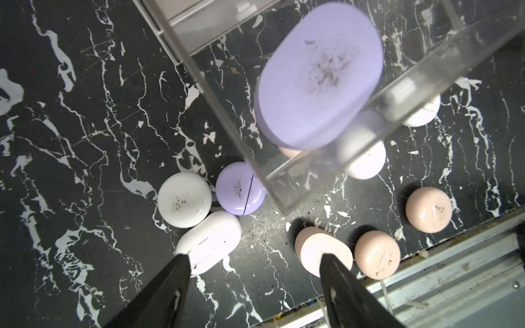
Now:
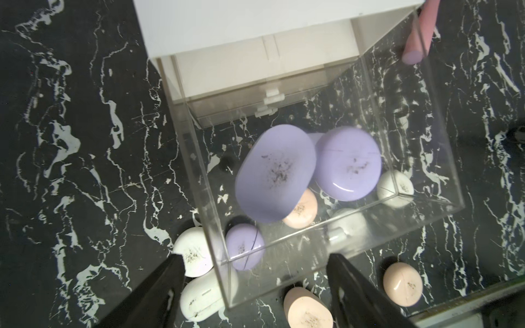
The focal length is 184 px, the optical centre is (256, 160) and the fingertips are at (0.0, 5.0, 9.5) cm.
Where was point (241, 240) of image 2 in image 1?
[236, 178]
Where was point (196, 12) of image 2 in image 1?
out of view
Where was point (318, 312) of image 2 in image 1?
[334, 249]
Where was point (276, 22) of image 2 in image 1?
out of view
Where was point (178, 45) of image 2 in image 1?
out of view
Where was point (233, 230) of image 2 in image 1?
[226, 170]
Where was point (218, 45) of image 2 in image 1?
out of view
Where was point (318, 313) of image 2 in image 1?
[335, 250]
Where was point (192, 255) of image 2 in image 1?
[180, 201]
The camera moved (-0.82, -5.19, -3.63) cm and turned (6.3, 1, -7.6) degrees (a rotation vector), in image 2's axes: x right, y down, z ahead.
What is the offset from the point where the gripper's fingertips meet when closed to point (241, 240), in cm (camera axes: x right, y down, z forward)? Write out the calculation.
In image 1: (236, 178)
Lens distortion: small, but non-square pixels can throw off triangulation
Depth by eye ≈ 20.9 cm
Right of the camera ≈ -1.7 cm
Down from the camera ≈ 8.5 cm
From the fingertips = (right, down, depth) - fingertips = (-1.7, 8.5, 20.9) - (0.0, 5.0, 9.5) = (-1.7, 3.5, 11.4) cm
Between the fingers? no
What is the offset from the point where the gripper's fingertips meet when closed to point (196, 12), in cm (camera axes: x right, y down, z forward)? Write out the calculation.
In image 1: out of view, so can't triangulate
Depth by eye ≈ 8.8 cm
Right of the camera ≈ -2.9 cm
Down from the camera ≈ -6.6 cm
From the fingertips = (right, down, depth) - fingertips = (-2.9, -6.6, 8.8) - (0.0, 5.0, 9.5) = (-2.9, -11.6, -0.7) cm
Between the fingers? no
